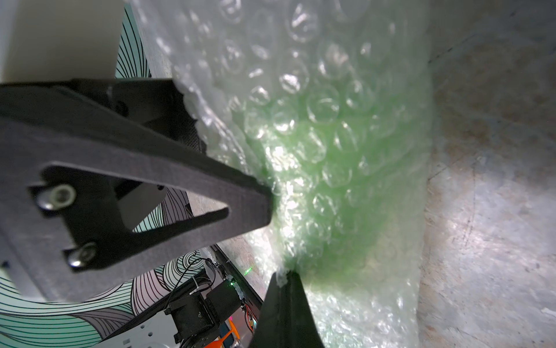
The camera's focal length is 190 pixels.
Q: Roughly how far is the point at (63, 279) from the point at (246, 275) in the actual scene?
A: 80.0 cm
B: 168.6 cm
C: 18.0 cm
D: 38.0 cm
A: D
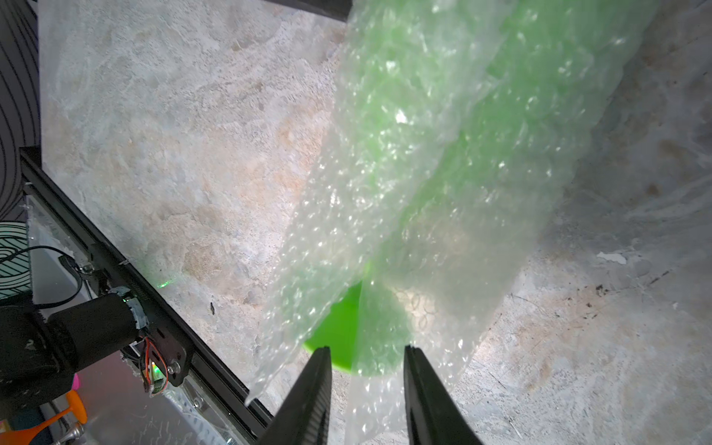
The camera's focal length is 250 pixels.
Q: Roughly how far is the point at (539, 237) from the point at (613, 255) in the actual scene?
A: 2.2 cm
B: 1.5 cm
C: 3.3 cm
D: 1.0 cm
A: C
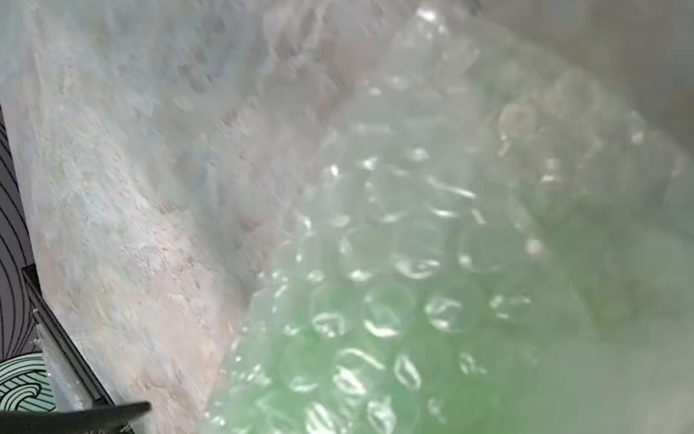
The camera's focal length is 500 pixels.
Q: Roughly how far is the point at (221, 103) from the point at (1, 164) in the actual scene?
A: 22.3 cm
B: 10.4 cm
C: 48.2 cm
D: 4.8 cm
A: C
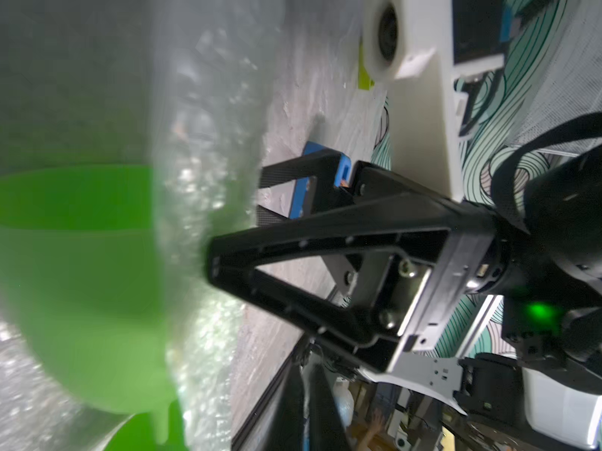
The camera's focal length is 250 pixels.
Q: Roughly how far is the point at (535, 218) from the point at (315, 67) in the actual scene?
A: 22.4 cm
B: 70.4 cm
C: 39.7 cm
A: A
